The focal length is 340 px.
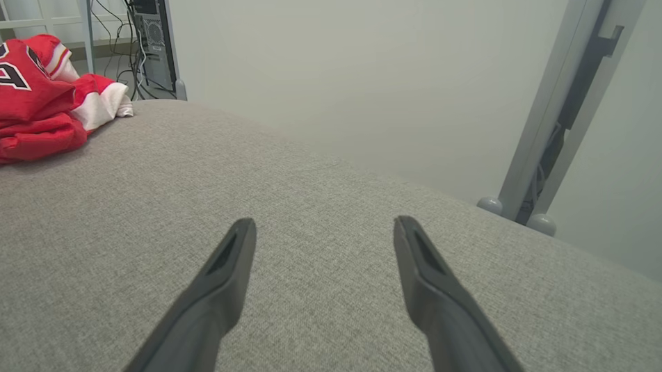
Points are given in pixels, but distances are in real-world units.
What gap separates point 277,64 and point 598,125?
23.07 inches

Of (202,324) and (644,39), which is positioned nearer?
(202,324)

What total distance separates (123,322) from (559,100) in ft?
1.716

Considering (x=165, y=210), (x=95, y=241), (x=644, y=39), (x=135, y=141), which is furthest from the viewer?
(x=644, y=39)

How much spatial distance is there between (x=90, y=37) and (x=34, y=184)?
1.763 meters

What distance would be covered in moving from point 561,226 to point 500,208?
0.084 meters

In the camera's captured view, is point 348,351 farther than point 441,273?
Yes

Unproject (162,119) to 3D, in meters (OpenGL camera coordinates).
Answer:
(-0.204, 0.081, -0.410)

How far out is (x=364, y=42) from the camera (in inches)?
23.50

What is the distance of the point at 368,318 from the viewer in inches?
6.42

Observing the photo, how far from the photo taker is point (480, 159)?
1.756ft

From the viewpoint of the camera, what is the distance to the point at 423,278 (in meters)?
0.079

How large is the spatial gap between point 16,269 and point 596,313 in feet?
1.033

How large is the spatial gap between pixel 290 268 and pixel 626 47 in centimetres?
46.1

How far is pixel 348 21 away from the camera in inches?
23.74

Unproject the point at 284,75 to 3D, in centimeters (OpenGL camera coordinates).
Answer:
(-10.2, 24.0, -75.0)

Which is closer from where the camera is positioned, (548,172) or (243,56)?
(548,172)

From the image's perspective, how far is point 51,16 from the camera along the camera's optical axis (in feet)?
6.633

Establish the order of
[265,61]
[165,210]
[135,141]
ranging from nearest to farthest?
[165,210]
[135,141]
[265,61]

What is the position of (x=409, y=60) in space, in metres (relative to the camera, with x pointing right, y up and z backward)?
(0.123, 0.200, -0.555)

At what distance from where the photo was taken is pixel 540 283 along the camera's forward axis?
0.203 metres

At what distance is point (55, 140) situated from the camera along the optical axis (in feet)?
0.893

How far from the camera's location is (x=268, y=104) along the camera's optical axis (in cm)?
81.8
